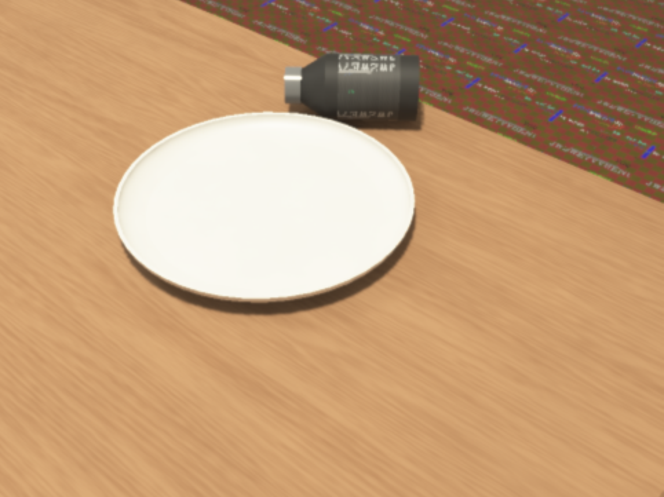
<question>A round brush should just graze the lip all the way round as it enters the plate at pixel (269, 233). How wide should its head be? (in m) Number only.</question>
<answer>0.207</answer>
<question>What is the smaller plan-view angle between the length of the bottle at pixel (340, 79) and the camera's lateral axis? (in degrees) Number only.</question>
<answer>2</answer>
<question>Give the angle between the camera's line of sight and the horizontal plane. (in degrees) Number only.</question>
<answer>41</answer>
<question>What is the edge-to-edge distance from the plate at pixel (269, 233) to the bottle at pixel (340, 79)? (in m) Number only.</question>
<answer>0.007</answer>
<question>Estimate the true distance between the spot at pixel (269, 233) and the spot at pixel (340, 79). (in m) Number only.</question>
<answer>0.154</answer>
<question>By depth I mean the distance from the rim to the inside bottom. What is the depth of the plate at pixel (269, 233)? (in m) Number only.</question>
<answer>0.012</answer>
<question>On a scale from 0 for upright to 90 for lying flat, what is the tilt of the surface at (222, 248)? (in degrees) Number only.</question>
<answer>90</answer>
